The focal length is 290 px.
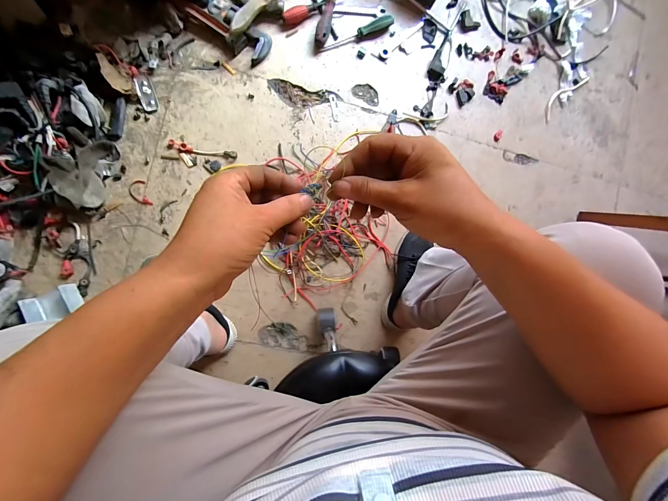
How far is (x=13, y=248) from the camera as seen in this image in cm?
56.4

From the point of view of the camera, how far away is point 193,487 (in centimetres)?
26.8

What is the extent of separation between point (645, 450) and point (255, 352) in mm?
601

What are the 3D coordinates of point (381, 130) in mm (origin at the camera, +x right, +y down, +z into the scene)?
(115, -291, 704)

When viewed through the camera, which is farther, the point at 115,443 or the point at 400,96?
the point at 400,96

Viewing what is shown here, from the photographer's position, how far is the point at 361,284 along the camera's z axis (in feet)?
2.281

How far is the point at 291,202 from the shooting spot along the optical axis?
241 mm

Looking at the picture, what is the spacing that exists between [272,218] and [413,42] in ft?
2.487

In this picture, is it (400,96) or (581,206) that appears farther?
(581,206)

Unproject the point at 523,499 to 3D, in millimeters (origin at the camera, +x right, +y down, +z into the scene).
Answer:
(111, 147, 174)

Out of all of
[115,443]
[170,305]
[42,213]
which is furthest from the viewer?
[42,213]

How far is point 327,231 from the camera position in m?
0.656

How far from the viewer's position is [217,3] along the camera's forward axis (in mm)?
647

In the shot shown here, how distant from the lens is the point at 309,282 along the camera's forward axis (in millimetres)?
645

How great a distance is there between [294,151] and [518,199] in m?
0.595

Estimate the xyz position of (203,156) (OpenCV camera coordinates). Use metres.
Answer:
(-0.289, -0.207, 0.639)

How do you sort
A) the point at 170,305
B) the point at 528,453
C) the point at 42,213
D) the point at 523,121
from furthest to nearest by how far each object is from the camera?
1. the point at 523,121
2. the point at 42,213
3. the point at 528,453
4. the point at 170,305

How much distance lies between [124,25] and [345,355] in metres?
0.825

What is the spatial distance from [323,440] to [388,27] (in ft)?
2.807

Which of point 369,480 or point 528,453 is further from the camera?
point 528,453

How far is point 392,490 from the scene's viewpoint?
0.186 meters

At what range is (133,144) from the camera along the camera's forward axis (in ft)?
2.030

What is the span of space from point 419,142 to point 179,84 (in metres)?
0.653
